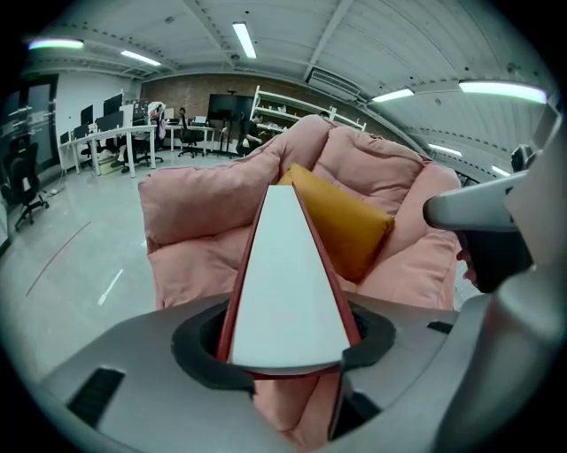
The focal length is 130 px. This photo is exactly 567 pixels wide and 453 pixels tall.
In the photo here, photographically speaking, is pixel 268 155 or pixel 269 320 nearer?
pixel 269 320

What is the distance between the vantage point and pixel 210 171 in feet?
0.960

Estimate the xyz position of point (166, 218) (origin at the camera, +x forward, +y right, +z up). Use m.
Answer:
(0.227, -0.247, 0.017)

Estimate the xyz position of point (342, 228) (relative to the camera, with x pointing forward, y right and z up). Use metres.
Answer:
(0.302, 0.139, -0.006)

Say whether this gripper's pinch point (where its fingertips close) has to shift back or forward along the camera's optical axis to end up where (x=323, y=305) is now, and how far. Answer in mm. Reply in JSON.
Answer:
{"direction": "back", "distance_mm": 44}

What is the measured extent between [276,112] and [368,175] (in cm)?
364.2

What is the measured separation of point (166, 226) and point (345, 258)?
0.416 m

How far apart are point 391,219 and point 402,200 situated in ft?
0.427

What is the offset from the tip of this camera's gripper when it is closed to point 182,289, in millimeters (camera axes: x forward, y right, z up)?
(95, -202, -68)

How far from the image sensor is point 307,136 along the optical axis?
1.460ft

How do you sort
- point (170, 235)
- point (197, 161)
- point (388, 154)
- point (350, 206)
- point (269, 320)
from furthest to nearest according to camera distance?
point (197, 161) > point (388, 154) > point (350, 206) > point (170, 235) > point (269, 320)

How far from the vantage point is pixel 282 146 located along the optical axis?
428 millimetres

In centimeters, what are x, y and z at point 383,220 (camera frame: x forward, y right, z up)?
(28.7, 24.6, 1.4)

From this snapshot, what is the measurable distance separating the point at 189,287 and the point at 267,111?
12.974 feet

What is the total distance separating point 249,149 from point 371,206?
105.91 inches

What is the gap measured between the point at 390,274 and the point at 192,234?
1.403 feet

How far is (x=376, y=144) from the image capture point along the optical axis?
0.370 metres

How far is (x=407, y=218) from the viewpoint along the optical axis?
0.289 metres

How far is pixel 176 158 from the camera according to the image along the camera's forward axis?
2.272m

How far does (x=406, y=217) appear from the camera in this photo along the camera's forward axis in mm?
294

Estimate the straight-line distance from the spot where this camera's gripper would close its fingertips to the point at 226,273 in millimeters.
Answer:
223

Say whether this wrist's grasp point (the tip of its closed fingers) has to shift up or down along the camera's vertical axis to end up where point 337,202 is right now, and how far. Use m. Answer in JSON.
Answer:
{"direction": "up", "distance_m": 0.114}

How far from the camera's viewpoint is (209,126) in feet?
9.145

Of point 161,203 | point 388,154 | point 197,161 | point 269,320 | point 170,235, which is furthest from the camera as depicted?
point 197,161

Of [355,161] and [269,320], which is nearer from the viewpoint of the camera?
[269,320]

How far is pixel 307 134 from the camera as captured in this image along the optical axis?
44.6cm
